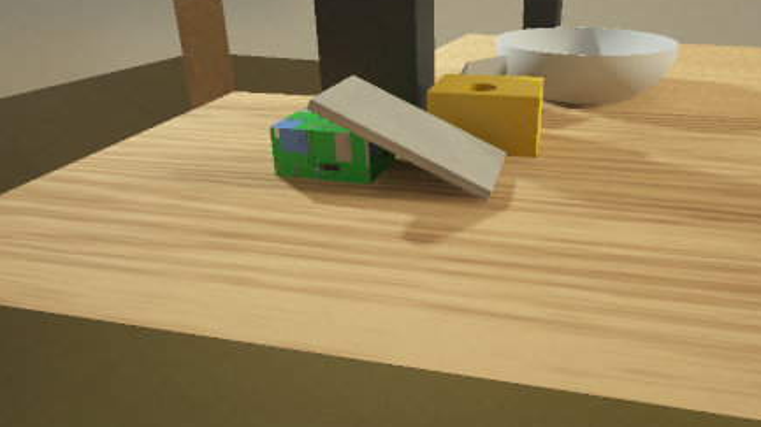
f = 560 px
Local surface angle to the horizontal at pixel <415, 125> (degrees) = 24 deg
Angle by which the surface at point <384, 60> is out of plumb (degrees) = 0 deg
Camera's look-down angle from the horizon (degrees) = 26 deg
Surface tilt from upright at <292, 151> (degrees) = 0 deg
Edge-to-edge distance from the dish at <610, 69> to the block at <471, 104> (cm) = 5 centimetres
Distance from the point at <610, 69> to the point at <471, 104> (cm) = 13 centimetres
